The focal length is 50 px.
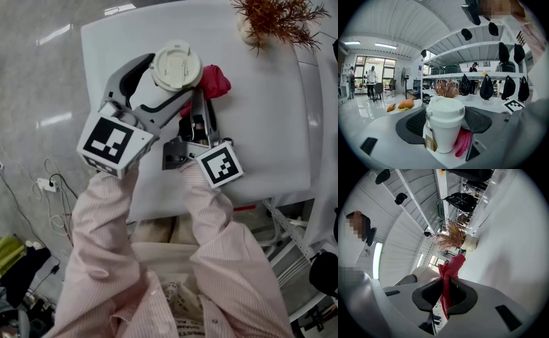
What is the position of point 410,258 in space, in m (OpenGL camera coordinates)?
(-2.152, -0.296, -2.624)

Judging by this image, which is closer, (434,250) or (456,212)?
(456,212)

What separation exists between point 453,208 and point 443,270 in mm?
1015

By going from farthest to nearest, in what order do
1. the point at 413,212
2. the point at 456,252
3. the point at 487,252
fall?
the point at 456,252, the point at 413,212, the point at 487,252

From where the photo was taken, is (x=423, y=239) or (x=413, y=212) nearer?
(x=413, y=212)

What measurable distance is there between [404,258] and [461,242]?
9.824 feet

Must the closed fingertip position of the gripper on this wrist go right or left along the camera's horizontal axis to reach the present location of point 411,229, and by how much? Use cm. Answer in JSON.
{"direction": "left", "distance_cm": 163.9}

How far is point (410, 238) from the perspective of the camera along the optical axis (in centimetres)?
212.0

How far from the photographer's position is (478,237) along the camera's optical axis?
27.0 cm

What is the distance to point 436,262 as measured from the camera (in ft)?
15.60

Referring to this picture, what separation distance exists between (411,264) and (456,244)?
342.9 cm

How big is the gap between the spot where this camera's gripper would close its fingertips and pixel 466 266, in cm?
24.1

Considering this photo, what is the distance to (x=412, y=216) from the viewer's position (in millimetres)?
827

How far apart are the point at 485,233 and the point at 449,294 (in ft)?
0.94

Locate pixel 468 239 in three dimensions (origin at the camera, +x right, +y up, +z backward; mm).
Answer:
(125, 80, -260)

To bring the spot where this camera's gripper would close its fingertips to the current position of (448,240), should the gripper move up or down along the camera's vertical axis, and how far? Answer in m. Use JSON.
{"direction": "up", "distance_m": 0.122}

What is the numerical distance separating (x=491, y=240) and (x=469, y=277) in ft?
0.61

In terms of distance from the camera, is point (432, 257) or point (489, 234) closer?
point (489, 234)

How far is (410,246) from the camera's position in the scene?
236.8 centimetres

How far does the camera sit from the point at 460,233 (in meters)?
0.25

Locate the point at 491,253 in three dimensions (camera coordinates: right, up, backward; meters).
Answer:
(0.153, 0.001, -0.131)

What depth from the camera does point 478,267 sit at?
0.590 ft

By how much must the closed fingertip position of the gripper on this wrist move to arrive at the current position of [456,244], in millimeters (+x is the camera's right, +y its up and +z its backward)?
(67, 104, -172)

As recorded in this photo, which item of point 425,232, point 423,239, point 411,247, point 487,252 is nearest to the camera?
point 487,252

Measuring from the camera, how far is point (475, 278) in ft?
0.53

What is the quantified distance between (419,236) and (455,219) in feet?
7.94

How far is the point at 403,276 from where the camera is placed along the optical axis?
2367mm
